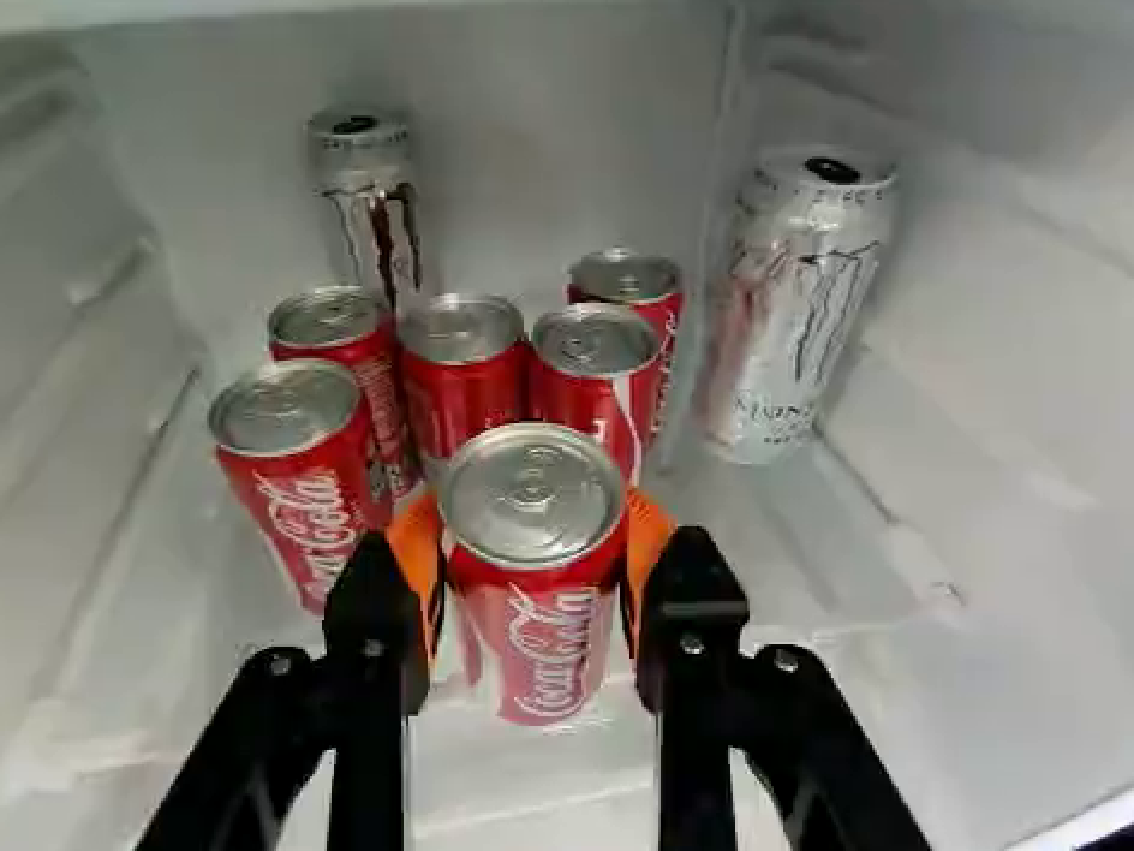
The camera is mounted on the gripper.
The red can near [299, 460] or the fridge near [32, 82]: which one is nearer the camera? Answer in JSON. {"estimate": "red can"}
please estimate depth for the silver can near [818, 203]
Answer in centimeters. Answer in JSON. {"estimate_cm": 22.6}
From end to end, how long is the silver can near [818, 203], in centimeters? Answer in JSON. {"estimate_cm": 15.3}
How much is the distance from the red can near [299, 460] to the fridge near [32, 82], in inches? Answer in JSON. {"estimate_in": 9.3}
